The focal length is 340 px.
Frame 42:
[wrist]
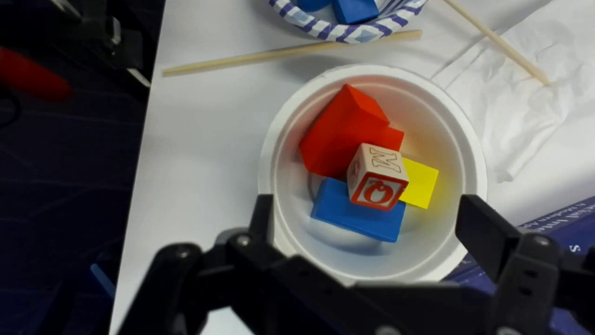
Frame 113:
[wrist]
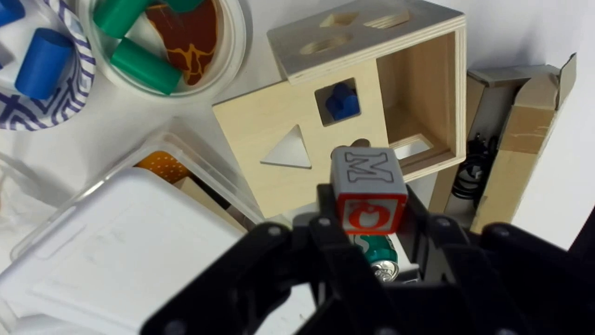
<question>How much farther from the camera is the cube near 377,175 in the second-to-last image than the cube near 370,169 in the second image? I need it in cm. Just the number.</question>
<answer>5.4</answer>
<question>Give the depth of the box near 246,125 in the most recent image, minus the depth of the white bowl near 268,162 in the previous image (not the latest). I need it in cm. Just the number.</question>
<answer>5.8</answer>
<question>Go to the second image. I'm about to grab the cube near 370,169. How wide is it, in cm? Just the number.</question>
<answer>3.2</answer>
